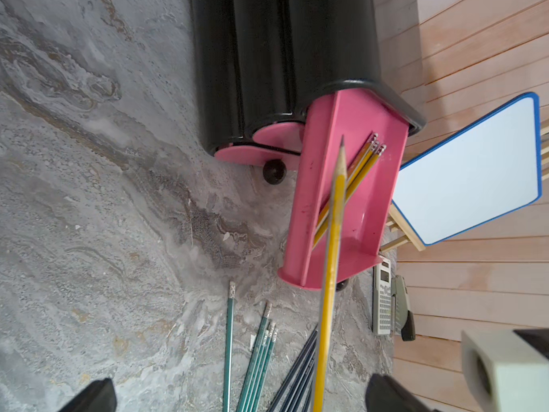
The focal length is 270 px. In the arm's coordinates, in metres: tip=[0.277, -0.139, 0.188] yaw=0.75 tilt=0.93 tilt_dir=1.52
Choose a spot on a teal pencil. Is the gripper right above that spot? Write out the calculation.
Teal pencil: at (230, 301)
Going straight down, the gripper lands at: (90, 322)
Gap right in the picture ≈ 0.148 m
Gap up in the picture ≈ 0.005 m
Picture right, in the arm's axes = (cos(yaw), sin(yaw)) = (cos(0.75), sin(0.75)) = (0.732, 0.682)
Picture up, in the arm's axes = (-sin(yaw), cos(yaw)) = (-0.682, 0.732)
Move = gap right · picture right + gap up · picture up = 0.148 · (0.732, 0.682) + 0.005 · (-0.682, 0.732) = (0.105, 0.105) m
New position = tip + move = (0.277, -0.139) + (0.105, 0.105) = (0.382, -0.034) m
Length of the move = √(0.105² + 0.105²) = 0.148 m
Lined up (within 0.02 m)? 0.148 ≥ 0.02, so no
